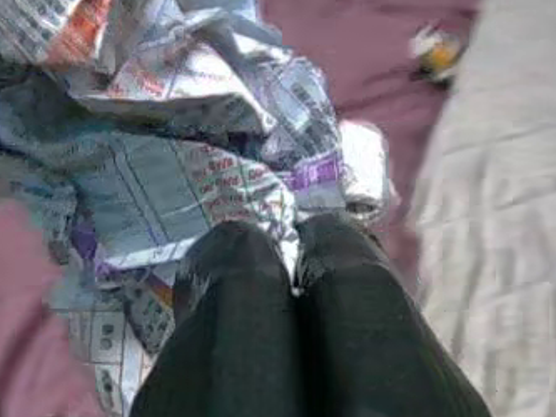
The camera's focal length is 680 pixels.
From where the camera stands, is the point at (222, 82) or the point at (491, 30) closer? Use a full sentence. Comparing the point at (222, 82) with the point at (491, 30), the nearer to the camera is the point at (222, 82).
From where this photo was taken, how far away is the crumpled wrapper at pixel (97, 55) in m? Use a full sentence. From the lens, the crumpled wrapper at pixel (97, 55) is about 0.104 m away.
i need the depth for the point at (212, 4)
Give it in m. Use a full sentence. The camera sees the point at (212, 4) at a depth of 0.121 m.
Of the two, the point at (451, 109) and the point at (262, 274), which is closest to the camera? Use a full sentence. From the camera's viewpoint, the closer of the point at (451, 109) and the point at (262, 274) is the point at (262, 274).
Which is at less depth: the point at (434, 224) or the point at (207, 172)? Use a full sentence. Weighing the point at (434, 224) against the point at (207, 172) for camera distance, the nearer is the point at (207, 172).
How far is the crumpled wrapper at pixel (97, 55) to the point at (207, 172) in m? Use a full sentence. In the real scene, the crumpled wrapper at pixel (97, 55) and the point at (207, 172) are separated by 0.026 m, point to point.
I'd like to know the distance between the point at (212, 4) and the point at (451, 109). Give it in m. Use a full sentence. The vector from the point at (212, 4) to the point at (451, 109) has a length of 0.738 m.
